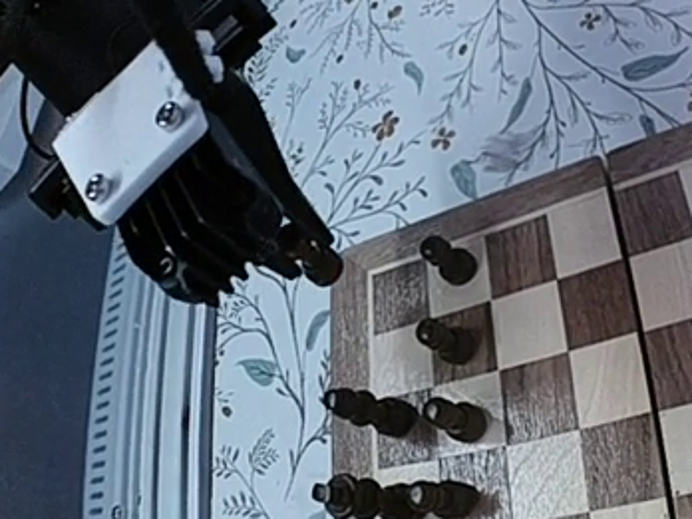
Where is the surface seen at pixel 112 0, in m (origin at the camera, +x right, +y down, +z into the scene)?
(-0.077, -0.081, 0.200)

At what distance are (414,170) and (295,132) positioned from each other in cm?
11.6

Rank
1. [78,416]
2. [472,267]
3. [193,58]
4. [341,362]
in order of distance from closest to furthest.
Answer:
[193,58] < [472,267] < [341,362] < [78,416]

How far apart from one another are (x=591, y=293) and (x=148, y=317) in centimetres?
32.6

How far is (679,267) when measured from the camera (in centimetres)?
22.6

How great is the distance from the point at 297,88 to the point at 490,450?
307 mm

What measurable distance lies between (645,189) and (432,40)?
0.200m

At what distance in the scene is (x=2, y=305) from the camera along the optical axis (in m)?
0.663

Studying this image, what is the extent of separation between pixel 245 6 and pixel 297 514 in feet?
0.781

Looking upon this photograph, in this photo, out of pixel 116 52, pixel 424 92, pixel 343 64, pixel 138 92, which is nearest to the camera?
pixel 138 92

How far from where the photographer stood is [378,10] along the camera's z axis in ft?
1.474

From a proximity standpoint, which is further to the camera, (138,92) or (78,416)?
(78,416)

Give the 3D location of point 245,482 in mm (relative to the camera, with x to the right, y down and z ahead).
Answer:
(-57, 120, 354)

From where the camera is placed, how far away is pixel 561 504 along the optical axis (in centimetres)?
22.1

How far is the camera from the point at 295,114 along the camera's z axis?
459 millimetres

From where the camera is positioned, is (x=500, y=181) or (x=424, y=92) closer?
(x=500, y=181)

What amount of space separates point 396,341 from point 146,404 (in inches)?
8.56

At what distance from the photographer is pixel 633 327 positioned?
0.229 metres

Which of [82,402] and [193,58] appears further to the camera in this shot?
[82,402]

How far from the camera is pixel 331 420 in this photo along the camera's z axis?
309mm

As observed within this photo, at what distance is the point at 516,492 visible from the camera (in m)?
0.234

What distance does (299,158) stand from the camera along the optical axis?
43.5 cm

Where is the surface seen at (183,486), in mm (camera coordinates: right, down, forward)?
(-99, 134, 384)
